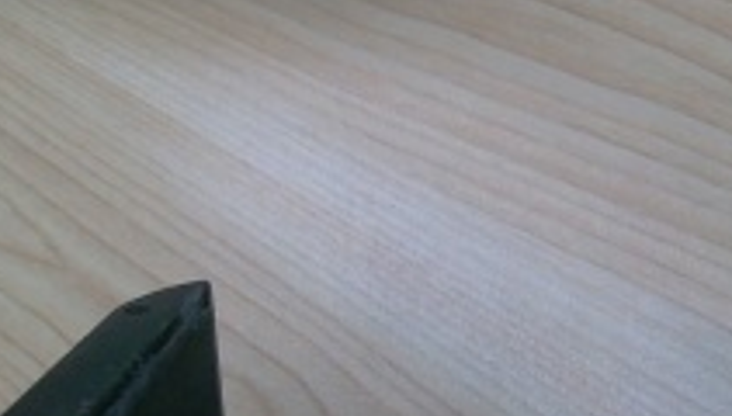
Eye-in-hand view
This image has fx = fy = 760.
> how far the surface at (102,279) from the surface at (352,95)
6.3 centimetres
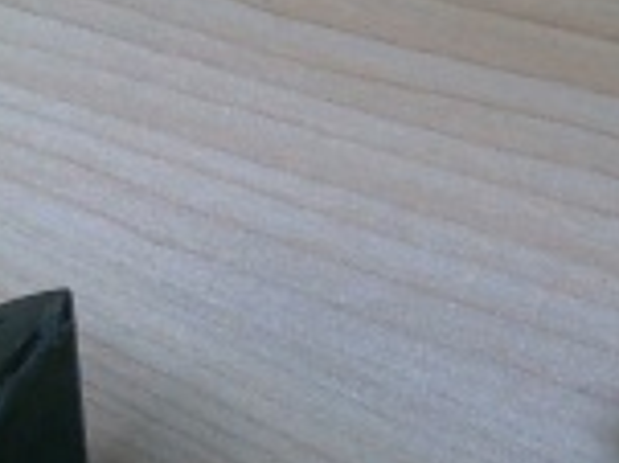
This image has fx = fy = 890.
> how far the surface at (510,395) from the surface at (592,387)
1.0 centimetres
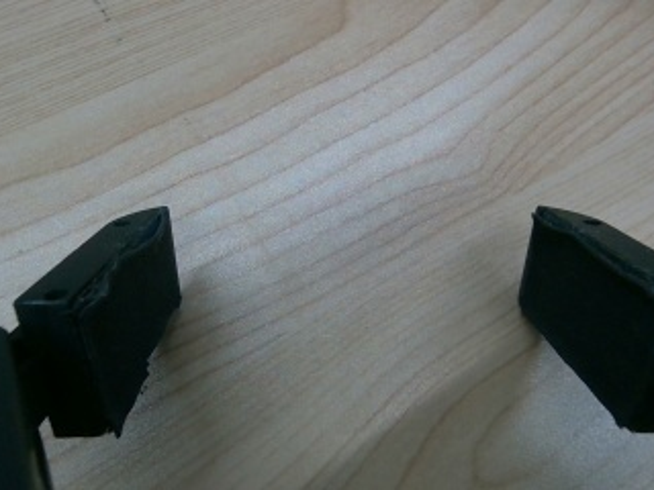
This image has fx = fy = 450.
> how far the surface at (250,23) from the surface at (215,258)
7.9 centimetres
